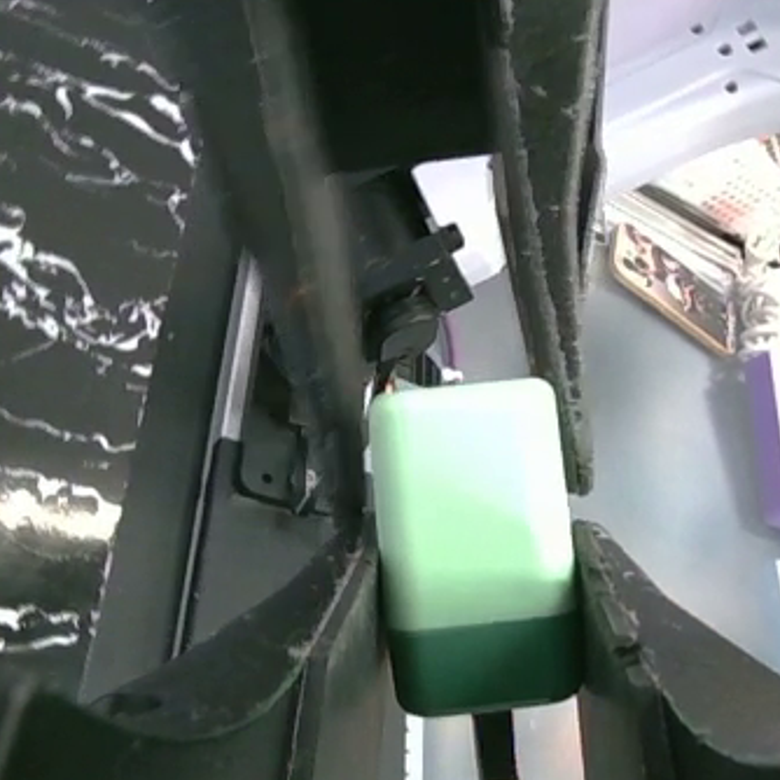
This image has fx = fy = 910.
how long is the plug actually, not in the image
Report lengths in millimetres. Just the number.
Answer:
45
